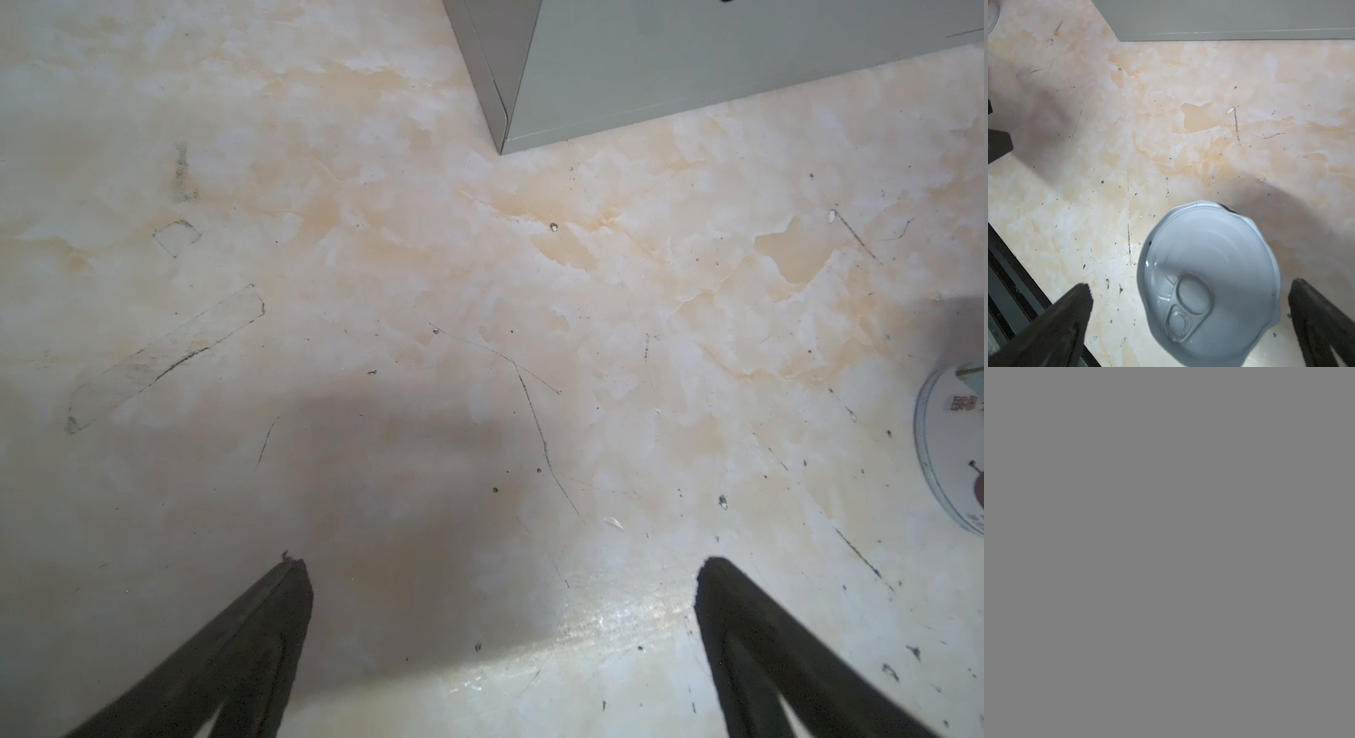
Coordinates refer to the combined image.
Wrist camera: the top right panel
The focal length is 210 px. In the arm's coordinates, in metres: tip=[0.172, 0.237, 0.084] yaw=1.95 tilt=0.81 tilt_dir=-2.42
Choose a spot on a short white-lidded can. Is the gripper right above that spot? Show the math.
Short white-lidded can: at (1209, 270)
Going straight down, the gripper lands at: (1195, 285)
Offset right in the picture ≈ 0.007 m
Offset up in the picture ≈ 0.008 m
Picture right, in the arm's axes = (cos(yaw), sin(yaw)) = (cos(1.95), sin(1.95)) = (-0.370, 0.929)
Picture up, in the arm's axes = (-sin(yaw), cos(yaw)) = (-0.929, -0.370)
Move = offset right × picture right + offset up × picture up = 0.007 × (-0.370, 0.929) + 0.008 × (-0.929, -0.370) = (-0.010, 0.004) m
Goal = tip + move = (0.172, 0.237) + (-0.010, 0.004) = (0.162, 0.241) m
Distance to move = √((-0.010)² + 0.004²) = 0.011 m
Lined up (within 0.02 m)? 0.011 < 0.02, so yes
